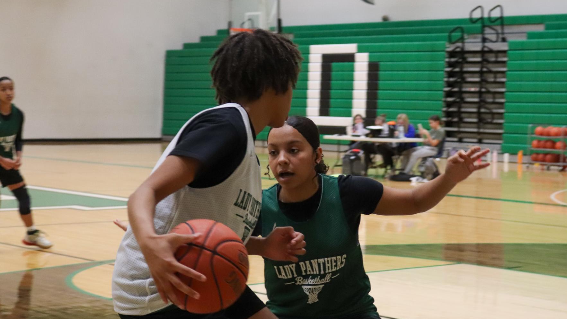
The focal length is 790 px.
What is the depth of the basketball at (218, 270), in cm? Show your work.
Endpoints: (208, 219), (208, 313)
True span ≈ 25.4 cm
Apparent span = 313 − 219 = 94 px
Distance from the camera = focal length × true span ÷ apparent span = 790 × 25.4 ÷ 94 = 213.5 cm
